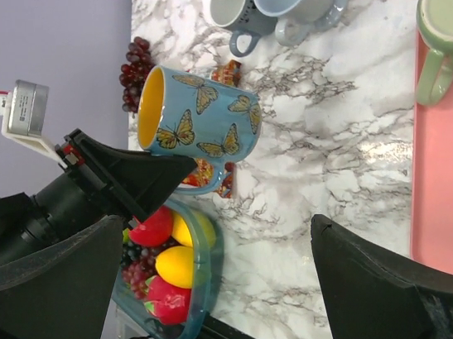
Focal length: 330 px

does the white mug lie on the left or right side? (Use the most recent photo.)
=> right
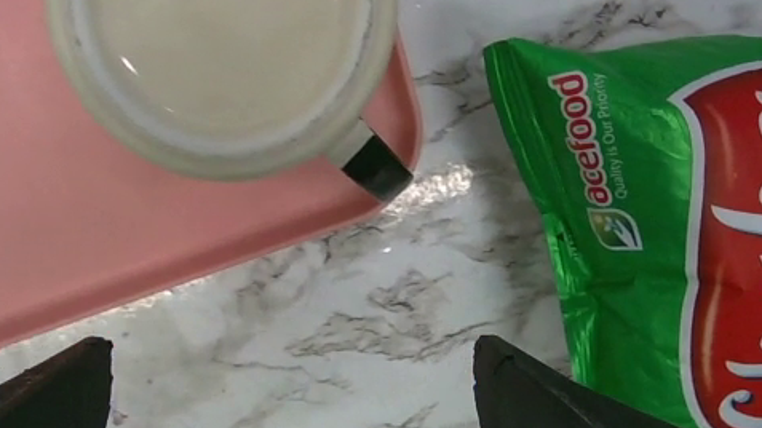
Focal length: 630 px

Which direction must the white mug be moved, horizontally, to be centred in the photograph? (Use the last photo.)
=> right
